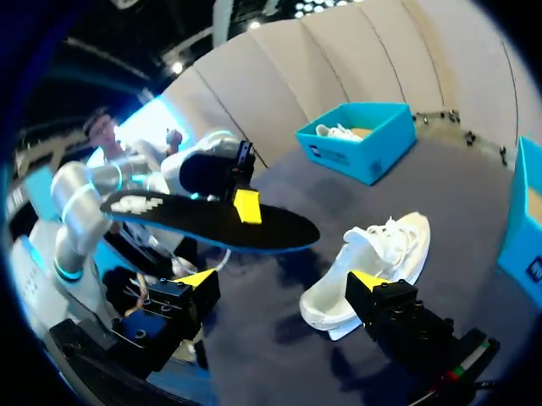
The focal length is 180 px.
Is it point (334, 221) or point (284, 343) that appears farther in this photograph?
point (334, 221)

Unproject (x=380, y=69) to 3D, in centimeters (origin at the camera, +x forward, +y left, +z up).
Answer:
(151.0, -125.3, 177.9)

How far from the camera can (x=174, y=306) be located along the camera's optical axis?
0.185ft

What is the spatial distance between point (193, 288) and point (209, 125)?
196.6 centimetres

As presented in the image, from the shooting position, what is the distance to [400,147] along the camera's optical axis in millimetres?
456

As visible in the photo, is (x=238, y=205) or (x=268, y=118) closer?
(x=238, y=205)

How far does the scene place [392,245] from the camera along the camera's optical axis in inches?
8.82

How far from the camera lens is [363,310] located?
0.252 feet

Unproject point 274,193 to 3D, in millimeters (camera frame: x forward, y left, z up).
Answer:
(717, 33, 60)

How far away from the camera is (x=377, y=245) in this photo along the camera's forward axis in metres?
0.184

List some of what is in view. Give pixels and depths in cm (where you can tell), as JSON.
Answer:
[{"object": "insole", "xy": [212, 227], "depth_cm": 15.2}, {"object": "shoe", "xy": [373, 262]}]

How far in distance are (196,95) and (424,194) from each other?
2.010 m

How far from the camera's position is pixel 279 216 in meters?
0.221

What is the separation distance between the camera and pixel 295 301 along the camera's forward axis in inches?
13.72

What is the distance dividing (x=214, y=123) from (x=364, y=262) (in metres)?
1.899

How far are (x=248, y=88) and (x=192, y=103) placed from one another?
61.3 centimetres

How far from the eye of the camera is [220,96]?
148.4 centimetres

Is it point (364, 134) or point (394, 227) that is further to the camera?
point (364, 134)
